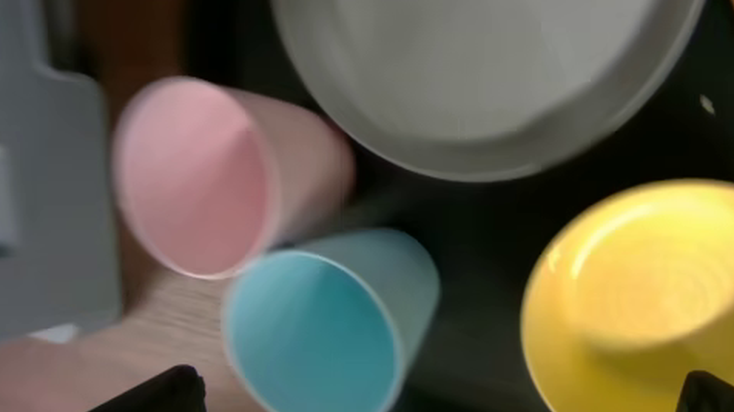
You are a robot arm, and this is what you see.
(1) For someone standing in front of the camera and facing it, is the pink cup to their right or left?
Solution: right
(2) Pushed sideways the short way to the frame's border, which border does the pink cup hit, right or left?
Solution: left
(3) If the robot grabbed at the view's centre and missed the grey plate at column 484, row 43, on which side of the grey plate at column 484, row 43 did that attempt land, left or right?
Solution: left
